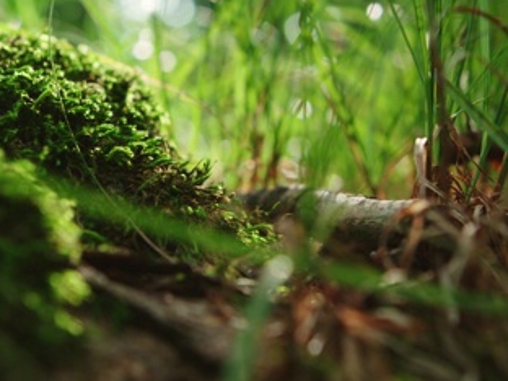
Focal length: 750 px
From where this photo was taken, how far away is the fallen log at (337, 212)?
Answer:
29.7 cm, roughly.
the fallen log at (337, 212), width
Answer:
About 1.9 cm.
